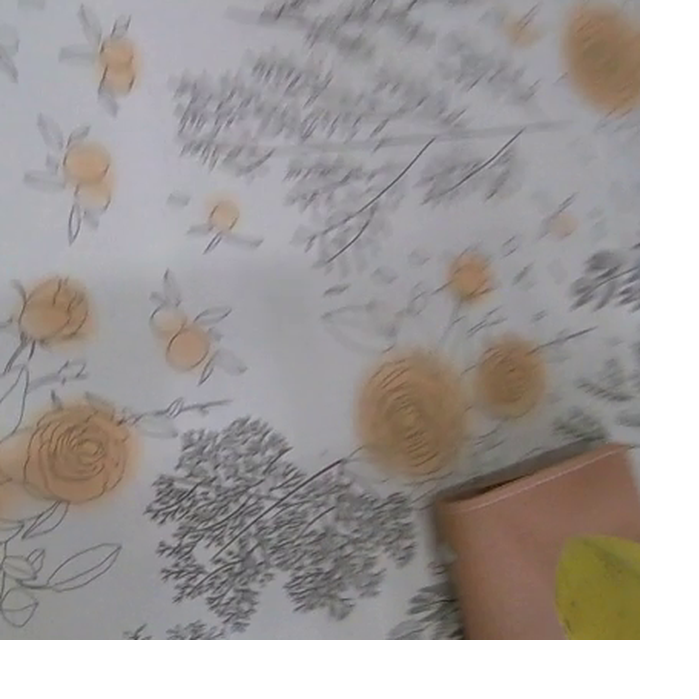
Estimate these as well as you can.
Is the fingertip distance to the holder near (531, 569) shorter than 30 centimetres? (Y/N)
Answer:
Y.
